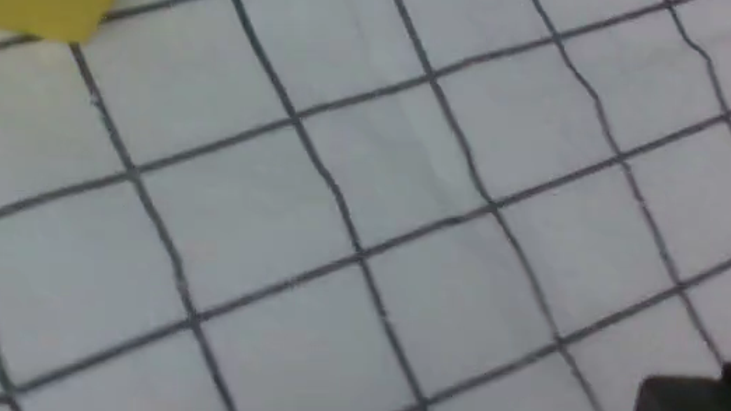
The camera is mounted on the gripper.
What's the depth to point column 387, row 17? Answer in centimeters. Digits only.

35.6

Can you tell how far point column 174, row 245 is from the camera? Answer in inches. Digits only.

12.1

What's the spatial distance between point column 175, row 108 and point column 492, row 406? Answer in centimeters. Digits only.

11.2

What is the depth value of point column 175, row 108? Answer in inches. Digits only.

12.6

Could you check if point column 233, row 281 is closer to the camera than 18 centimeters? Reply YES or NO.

NO

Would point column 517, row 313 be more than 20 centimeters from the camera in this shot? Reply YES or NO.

YES

